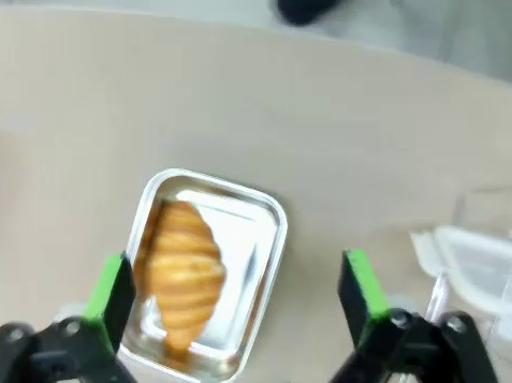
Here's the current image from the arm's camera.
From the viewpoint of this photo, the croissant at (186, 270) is 33 centimetres away.
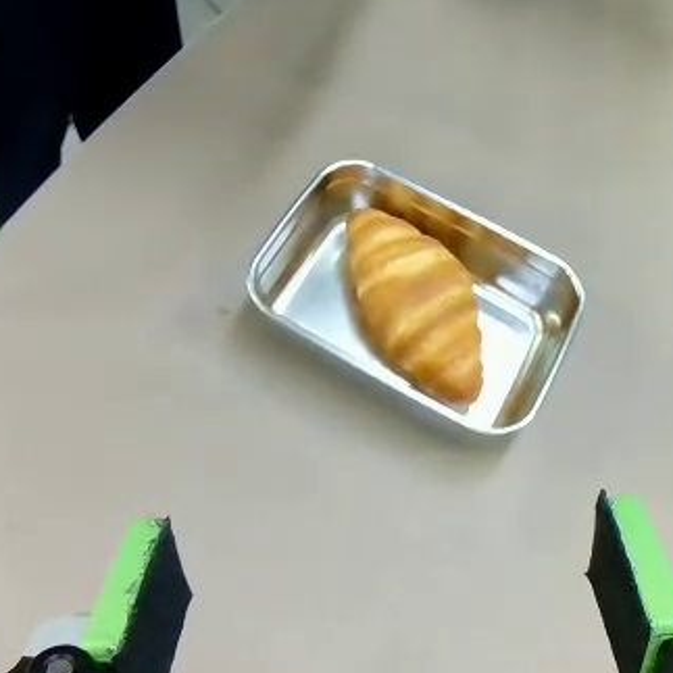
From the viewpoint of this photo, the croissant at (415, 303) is 45 centimetres away.
